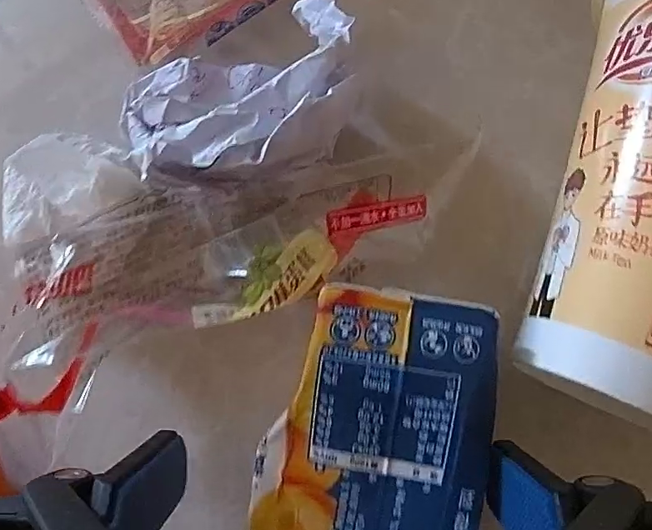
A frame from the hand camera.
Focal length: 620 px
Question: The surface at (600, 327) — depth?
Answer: Approx. 14 centimetres

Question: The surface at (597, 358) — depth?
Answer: Approx. 13 centimetres

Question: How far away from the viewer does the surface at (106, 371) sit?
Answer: Approx. 19 centimetres

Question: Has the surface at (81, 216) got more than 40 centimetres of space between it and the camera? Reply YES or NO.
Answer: NO

